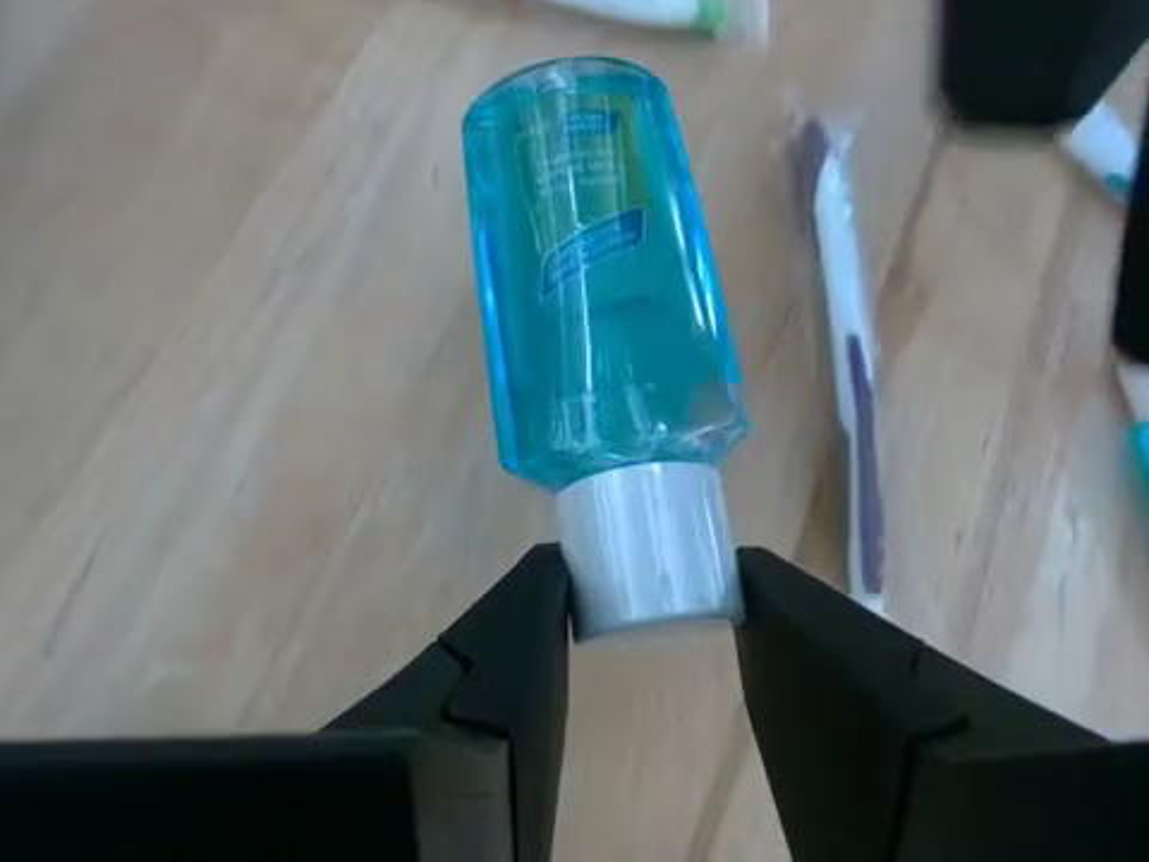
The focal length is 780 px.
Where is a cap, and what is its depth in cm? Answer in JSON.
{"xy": [647, 539], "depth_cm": 9.4}
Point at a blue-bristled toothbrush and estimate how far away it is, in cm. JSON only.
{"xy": [822, 175], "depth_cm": 19.5}
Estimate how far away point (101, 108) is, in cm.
15.1
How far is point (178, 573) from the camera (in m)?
0.140
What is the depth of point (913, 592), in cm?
18.8
